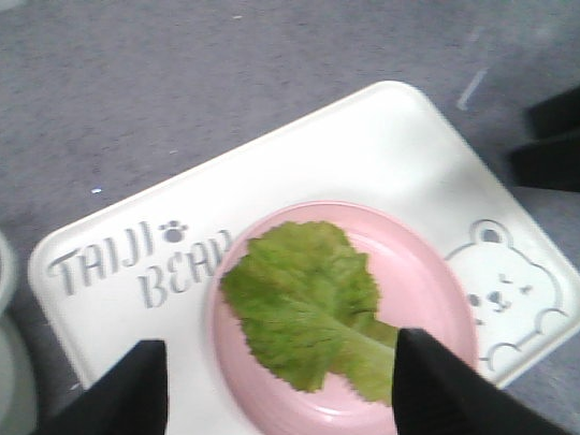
(1) Tell me the gap between the fingertips and the tray located at <119, 278>. Measure in inches. Format: JSON
Solution: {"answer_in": 12.0}
